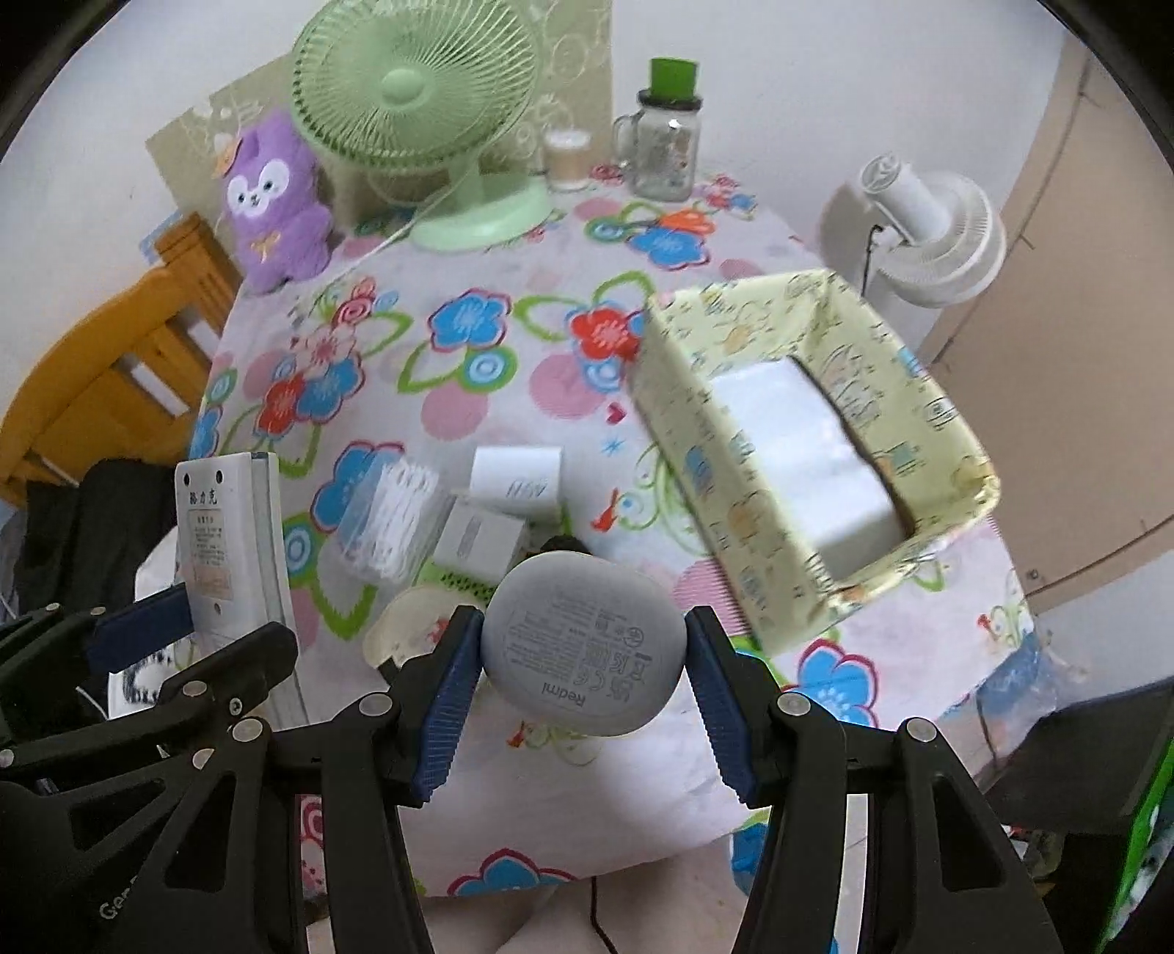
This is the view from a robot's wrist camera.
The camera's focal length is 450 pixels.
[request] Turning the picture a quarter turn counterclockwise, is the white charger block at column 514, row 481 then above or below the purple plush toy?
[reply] above
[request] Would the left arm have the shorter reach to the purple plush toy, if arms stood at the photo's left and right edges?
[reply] yes
